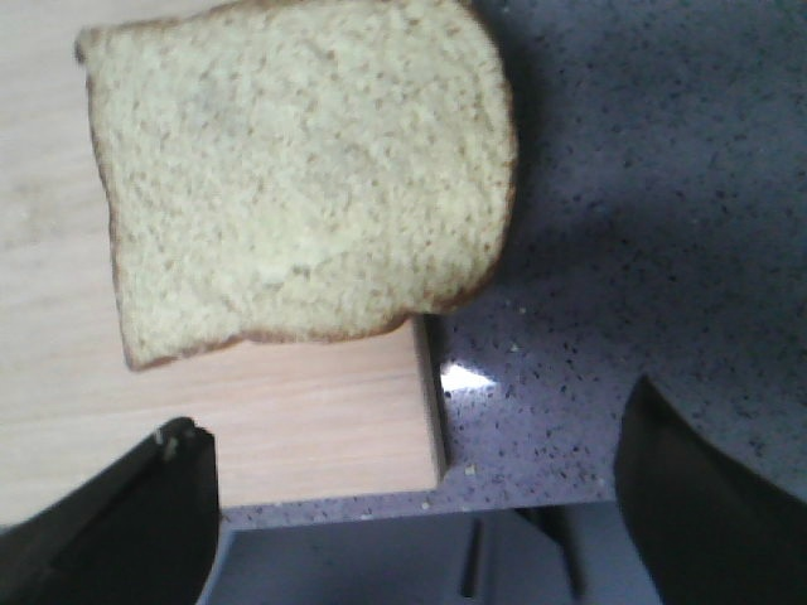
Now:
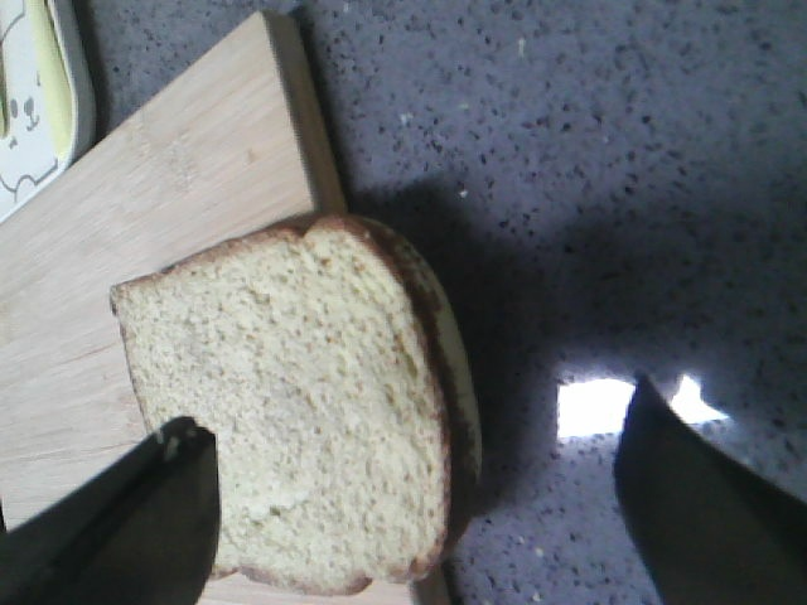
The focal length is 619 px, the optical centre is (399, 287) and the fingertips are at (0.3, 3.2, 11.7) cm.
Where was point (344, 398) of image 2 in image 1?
[411, 151]
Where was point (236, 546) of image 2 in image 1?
[238, 312]
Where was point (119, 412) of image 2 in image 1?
[14, 205]
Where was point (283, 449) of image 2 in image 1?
[326, 203]
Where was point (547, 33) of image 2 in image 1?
out of view
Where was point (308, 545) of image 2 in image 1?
[341, 294]
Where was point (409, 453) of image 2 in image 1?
[475, 196]
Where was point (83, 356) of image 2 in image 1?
out of view
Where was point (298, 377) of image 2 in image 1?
[357, 132]
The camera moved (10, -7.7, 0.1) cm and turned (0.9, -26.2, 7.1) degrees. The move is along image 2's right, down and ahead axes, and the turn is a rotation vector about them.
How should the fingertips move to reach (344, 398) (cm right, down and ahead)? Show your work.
Same point in image 1: (411, 151)
Lens distortion: small
With the camera's turn undone = (411, 151) rotated by (-0.9, 26.2, -7.1) degrees = (697, 126)
Shift in x = 697 − 344 = 353 px
Pixels from centre = 697 − 399 = 298 px
Depth = (focal length × move right − pixels from centre × move ahead) ÷ shift = (619 × 10 − 298 × 0.1) ÷ 353 = (6190 − 29.8) ÷ 353 = 6160.2 ÷ 353 = 17.5 cm
Right of the camera = (x − centre x) × depth ÷ focal length = (344 − 399) × 17.5 ÷ 619 = -1.6 cm
Down from the camera = (y − centre y) × depth ÷ focal length = (398 − 287) × 17.5 ÷ 619 = 3.1 cm
Offset = (right, down, depth) − fingertips = (-1.6, 3.1, 17.5) − (0.3, 3.2, 11.7) = (-1.9, -0.1, 5.8) cm
Between the fingers? no
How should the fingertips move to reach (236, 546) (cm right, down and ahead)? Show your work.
Same point in image 1: (238, 312)
Lens distortion: small
With the camera's turn undone = (238, 312) rotated by (-0.9, 26.2, -7.1) degrees = (530, 323)
Shift in x = 530 − 236 = 294 px
Pixels from centre = 530 − 399 = 131 px
Depth = (focal length × move right − pixels from centre × move ahead) ÷ shift = (619 × 10 − 131 × 0.1) ÷ 294 = (6190 − 13.1) ÷ 294 = 6176.9 ÷ 294 = 21.0 cm
Right of the camera = (x − centre x) × depth ÷ focal length = (236 − 399) × 21.0 ÷ 619 = -5.5 cm
Down from the camera = (y − centre y) × depth ÷ focal length = (546 − 287) × 21.0 ÷ 619 = 8.8 cm
Offset = (right, down, depth) − fingertips = (-5.5, 8.8, 21.0) − (0.3, 3.2, 11.7) = (-5.8, 5.6, 9.3) cm
Between the fingers? no
